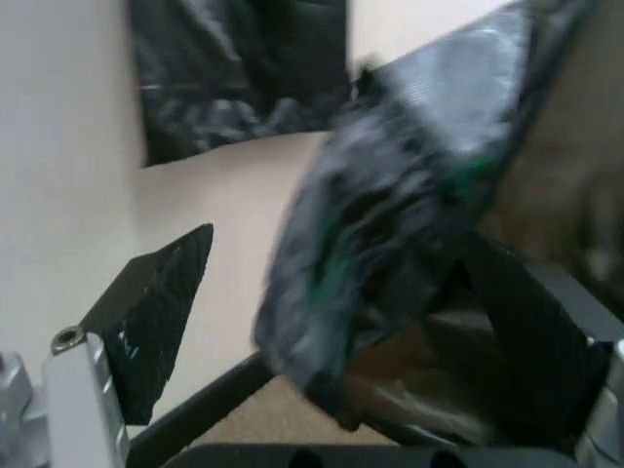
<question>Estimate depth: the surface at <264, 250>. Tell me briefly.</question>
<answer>Depth: 61.5 centimeters.</answer>
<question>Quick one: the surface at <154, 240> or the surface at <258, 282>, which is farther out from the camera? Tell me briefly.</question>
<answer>The surface at <258, 282>.</answer>
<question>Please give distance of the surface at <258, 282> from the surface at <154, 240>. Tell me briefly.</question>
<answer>Close to 21.9 centimeters.</answer>
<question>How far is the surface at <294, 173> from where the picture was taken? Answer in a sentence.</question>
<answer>The depth is 62.2 centimeters.</answer>
